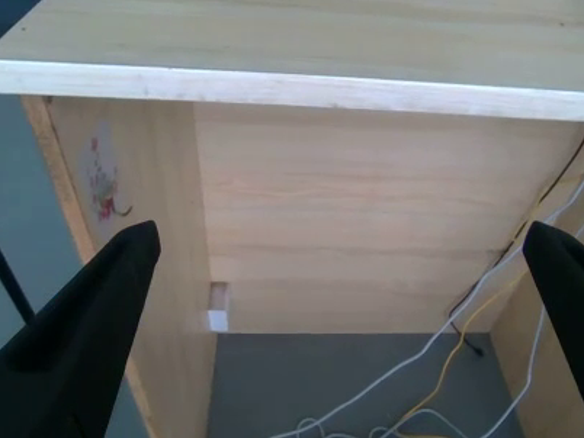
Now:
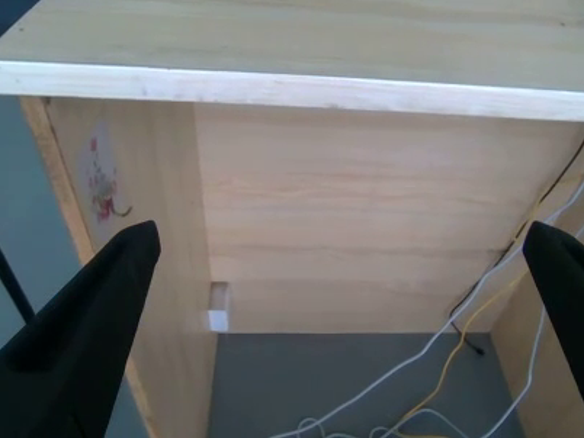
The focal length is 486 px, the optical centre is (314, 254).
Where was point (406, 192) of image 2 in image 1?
[405, 192]
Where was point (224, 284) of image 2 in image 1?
[224, 285]
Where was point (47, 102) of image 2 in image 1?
[48, 101]
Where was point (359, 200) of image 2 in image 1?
[359, 201]
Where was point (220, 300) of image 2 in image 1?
[219, 301]
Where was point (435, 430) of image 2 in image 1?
[434, 430]
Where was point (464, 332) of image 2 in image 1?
[463, 333]
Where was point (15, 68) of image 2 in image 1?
[17, 68]
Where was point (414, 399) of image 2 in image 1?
[414, 399]
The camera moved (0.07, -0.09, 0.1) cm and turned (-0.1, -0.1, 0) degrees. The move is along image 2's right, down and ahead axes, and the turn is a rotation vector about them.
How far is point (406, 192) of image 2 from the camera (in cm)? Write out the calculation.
In image 1: (405, 192)
Lens distortion: small
Corrected for the turn = (405, 192) rotated by (0.1, 0.1, 0) degrees = (406, 191)
Parallax in y = 191 − 192 = -1 px, too small to triangulate
Depth ≈ 96.1 cm
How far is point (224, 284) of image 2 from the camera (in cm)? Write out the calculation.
In image 1: (224, 285)
Lens distortion: small
Corrected for the turn = (224, 285) rotated by (0.1, 0.1, 0) degrees = (225, 284)
Parallax in x = 225 − 224 = 1 px, too small to triangulate
Depth ≈ 111.6 cm
